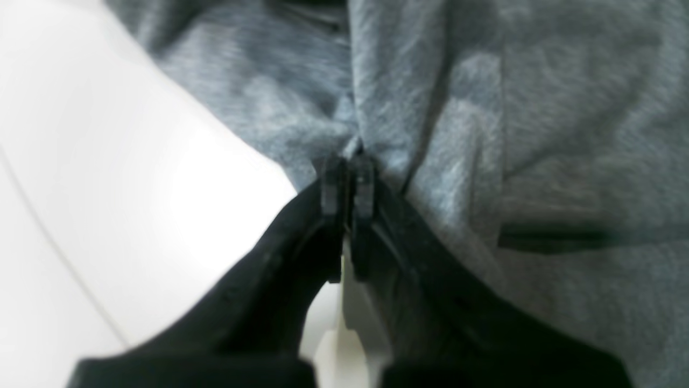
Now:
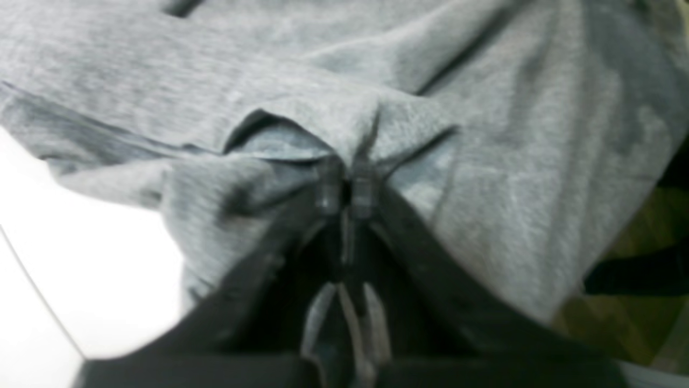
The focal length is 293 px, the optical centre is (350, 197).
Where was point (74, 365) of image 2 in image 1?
out of view
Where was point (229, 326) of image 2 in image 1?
on the gripper
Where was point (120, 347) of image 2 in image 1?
out of view
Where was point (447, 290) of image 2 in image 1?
on the gripper
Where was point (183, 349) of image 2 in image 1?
on the gripper
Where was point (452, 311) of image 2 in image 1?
on the gripper
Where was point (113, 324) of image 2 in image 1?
out of view
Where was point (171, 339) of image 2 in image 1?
on the gripper
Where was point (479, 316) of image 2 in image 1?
on the gripper
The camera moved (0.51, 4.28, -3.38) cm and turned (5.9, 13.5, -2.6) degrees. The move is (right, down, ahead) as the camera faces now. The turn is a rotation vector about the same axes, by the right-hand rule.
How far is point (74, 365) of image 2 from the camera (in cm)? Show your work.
In image 1: out of view, so can't triangulate
Depth ≈ 12.0 cm
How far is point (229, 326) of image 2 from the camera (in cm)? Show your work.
In image 1: it moves with the camera, so can't triangulate
Depth ≈ 5.5 cm
